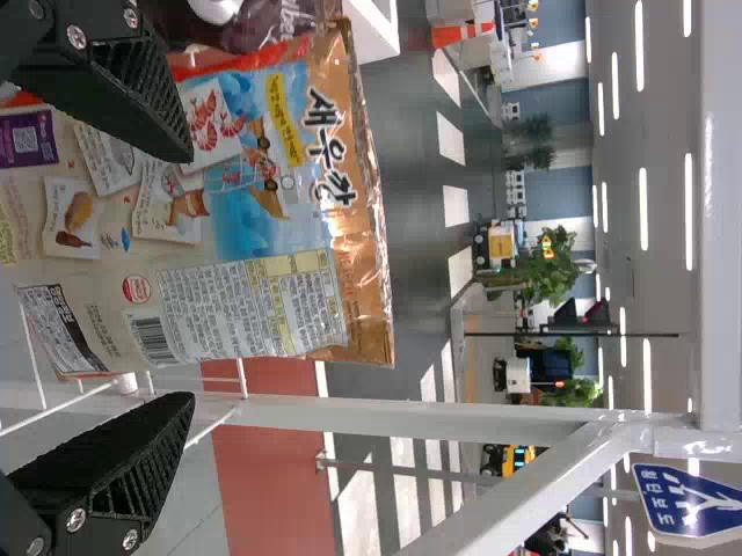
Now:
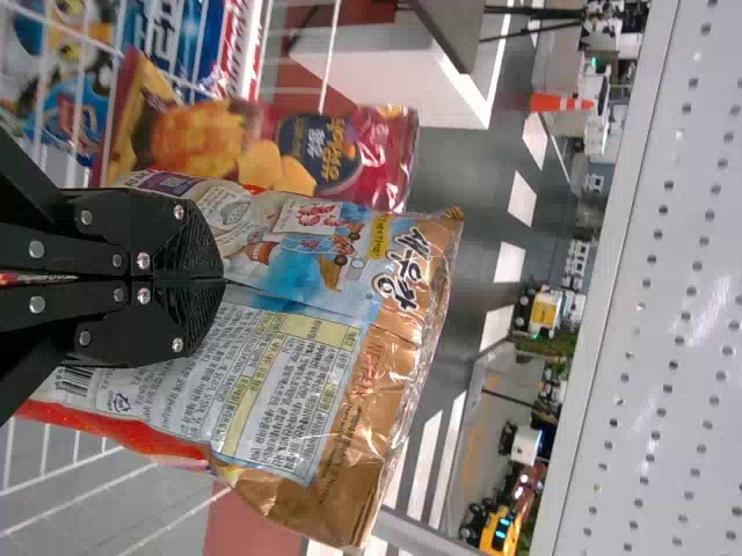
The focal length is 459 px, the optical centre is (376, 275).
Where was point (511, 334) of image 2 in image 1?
[476, 274]
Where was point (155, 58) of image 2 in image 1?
out of view
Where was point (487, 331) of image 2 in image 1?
[453, 277]
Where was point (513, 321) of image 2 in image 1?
[474, 262]
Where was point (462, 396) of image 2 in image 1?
[447, 346]
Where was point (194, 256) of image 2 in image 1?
moved
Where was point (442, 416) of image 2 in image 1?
[434, 370]
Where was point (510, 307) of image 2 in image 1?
[468, 249]
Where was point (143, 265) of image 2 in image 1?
moved
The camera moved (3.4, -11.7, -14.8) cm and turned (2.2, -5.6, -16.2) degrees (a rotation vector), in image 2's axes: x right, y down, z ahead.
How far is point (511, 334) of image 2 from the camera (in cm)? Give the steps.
In image 1: (476, 274)
Lens distortion: small
With the camera's turn undone = (476, 274) rotated by (-2.2, 5.6, 16.2) degrees = (517, 327)
Shift in y = 327 - 334 = -7 px, too small to triangulate
Depth by eye ≈ 705.4 cm
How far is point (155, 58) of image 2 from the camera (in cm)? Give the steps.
In image 1: out of view, so can't triangulate
Depth by eye ≈ 41.3 cm
